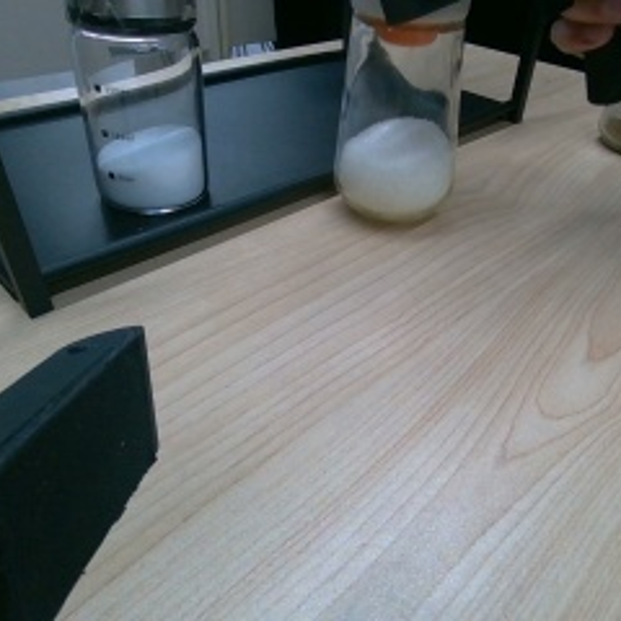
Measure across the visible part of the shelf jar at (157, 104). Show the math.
True size ~ 5.3 cm
Opposite edges: (84, 111), (200, 101)
Size in the image = sqrt((200 - 84)**2 + (111 - 101)**2) = 116 px
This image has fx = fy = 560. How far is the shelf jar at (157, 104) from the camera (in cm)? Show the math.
Distance from the camera = focal length * true size / size in the image = 560 * 5.3 / 116 = 25.6 cm
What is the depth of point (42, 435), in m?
0.064
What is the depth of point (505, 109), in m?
0.449
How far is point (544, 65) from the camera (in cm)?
65.4
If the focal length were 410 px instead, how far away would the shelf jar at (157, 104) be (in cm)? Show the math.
Distance from the camera = focal length * true size / size in the image = 410 * 5.3 / 116 = 18.7 cm
